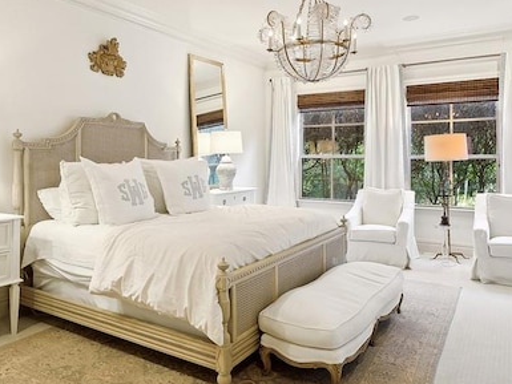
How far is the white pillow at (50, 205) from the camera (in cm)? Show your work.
Opposite edges: (54, 187), (54, 220)
Physical span ~ 26.1 cm
Span in the image = 220 - 187 = 33 px
Focal length ~ 440 px
Distance = focal length * physical span / span in the image = 440 * 26.1 / 33 = 348.0 cm
